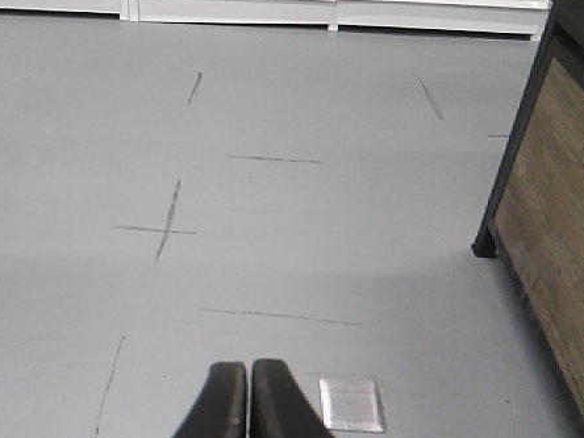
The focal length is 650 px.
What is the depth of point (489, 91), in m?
2.524
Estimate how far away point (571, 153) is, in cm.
121.6
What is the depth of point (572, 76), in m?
1.224
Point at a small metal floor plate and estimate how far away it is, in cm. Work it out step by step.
Pixel: (354, 405)
Opposite edges: (321, 405), (382, 405)
Size in pixels = 382 - 321 = 61 px
Actual size: about 11.5 cm
Distance = focal length * actual size / size in pixels = 650 * 11.5 / 61 = 122.5 cm
